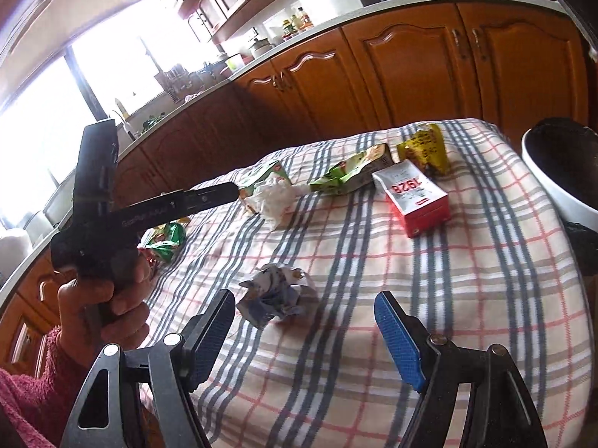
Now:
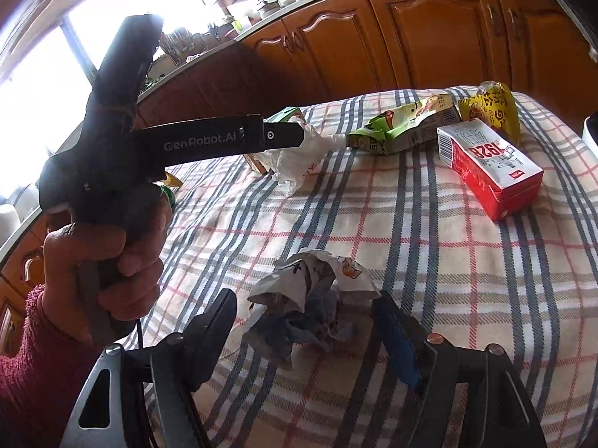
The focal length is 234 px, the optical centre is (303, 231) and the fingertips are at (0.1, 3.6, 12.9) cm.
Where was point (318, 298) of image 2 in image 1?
[281, 291]
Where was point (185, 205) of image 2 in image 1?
[195, 238]
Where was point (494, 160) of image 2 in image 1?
[409, 193]
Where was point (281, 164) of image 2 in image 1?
[263, 208]
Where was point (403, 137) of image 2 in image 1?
[352, 181]
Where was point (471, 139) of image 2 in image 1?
[396, 178]
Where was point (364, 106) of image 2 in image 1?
[331, 153]
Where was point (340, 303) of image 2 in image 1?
[300, 296]
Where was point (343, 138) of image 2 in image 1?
[308, 186]
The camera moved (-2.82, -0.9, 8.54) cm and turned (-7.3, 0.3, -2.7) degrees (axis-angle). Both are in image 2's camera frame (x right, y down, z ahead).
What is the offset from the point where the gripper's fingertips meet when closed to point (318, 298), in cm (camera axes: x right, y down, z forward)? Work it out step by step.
In image 1: (281, 291)
Lens distortion: small
Corrected for the turn = (281, 291) rotated by (7.3, -0.3, 2.7) degrees = (278, 259)
Shift in x = 278 − 318 = -40 px
Pixels from centre = 278 − 303 = -25 px
Depth = (focal length × move right − pixels from centre × move ahead) ÷ shift = (234 × (-2.82) − (-25) × 8.54) ÷ (-40) = (-659.88 − (-213.5)) ÷ (-40) = -446.38 ÷ (-40) = 11.2 cm
Right of the camera = (x − centre x) × depth ÷ focal length = (318 − 303) × 11.2 ÷ 234 = 0.7 cm
Down from the camera = (y − centre y) × depth ÷ focal length = (298 − 231) × 11.2 ÷ 234 = 3.2 cm
From the fingertips = (right, down, depth) − fingertips = (0.7, 3.2, 11.2) − (0.1, 3.6, 12.9) = (0.6, -0.4, -1.7) cm
Is that point where the fingertips would close? yes
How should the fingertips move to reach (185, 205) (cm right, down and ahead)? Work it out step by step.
In image 1: (195, 238)
Lens distortion: too large to triangulate
Depth by eye ≈ 31.4 cm
Right of the camera ≈ -17.4 cm
Down from the camera ≈ -3.8 cm
From the fingertips = (right, down, depth) − fingertips = (-17.4, -3.8, 31.4) − (0.1, 3.6, 12.9) = (-17.5, -7.4, 18.5) cm
Is that point where the fingertips would close? no
